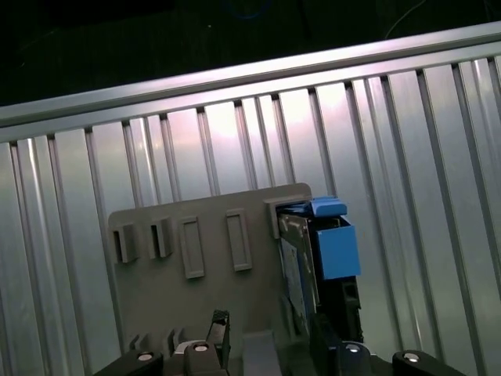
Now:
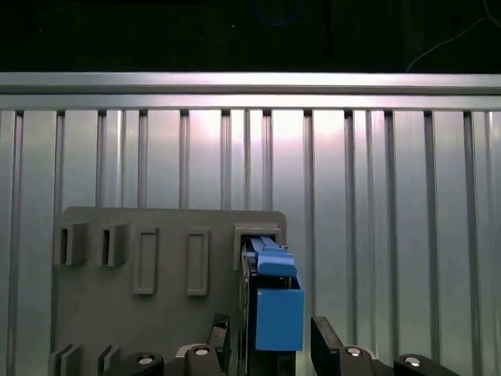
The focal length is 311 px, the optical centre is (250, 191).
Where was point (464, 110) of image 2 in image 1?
[451, 63]
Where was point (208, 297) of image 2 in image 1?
[254, 269]
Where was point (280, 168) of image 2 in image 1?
[296, 146]
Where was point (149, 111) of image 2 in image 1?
[168, 114]
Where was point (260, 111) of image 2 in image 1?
[268, 96]
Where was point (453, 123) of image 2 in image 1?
[444, 76]
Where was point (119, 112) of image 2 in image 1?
[141, 119]
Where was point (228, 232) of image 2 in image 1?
[260, 208]
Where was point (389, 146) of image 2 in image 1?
[390, 108]
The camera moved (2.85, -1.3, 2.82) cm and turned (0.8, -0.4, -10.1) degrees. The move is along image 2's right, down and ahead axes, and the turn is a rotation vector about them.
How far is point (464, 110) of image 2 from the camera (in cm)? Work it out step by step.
Match in image 1: (451, 63)
Lens distortion: small
Corrected for the turn = (451, 63) rotated by (-0.8, 0.4, 10.1) degrees = (472, 105)
Parallax in x = 472 - 464 = 8 px, too small to triangulate
Depth ~ 30.3 cm
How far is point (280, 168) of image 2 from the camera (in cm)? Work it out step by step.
Match in image 1: (296, 146)
Lens distortion: small
Corrected for the turn = (296, 146) rotated by (-0.8, 0.4, 10.1) degrees = (305, 159)
Parallax in x = 305 - 280 = 25 px
Pixels from centre = 305 - 250 = 55 px
Depth = (focal length * move right - pixels from centre * move ahead) / parallax = (311 * 2.85 - 55 * 2.82) / 25 = (886.35 - 155.1) / 25 = 731.25 / 25 = 29.2 cm
